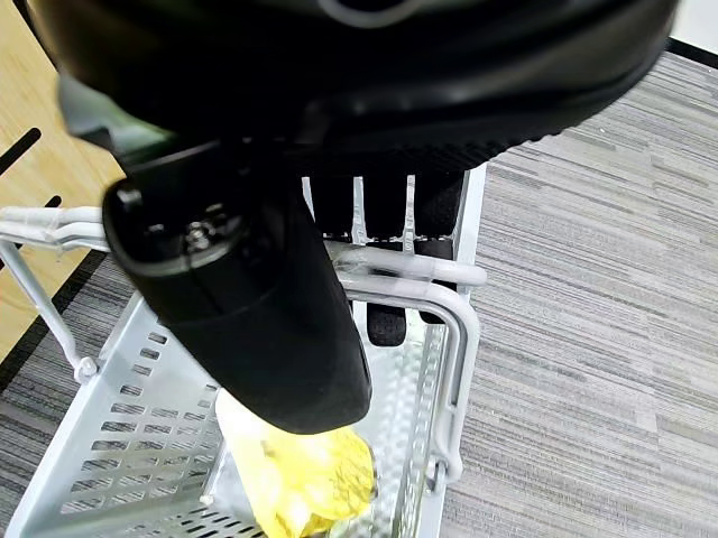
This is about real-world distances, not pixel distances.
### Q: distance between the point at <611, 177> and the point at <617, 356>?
55.6 cm

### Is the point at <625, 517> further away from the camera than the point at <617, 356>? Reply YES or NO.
NO

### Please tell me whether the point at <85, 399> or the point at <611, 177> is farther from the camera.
The point at <611, 177>

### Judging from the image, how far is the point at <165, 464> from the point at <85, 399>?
10.9 cm

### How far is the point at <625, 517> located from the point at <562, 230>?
60.2 cm

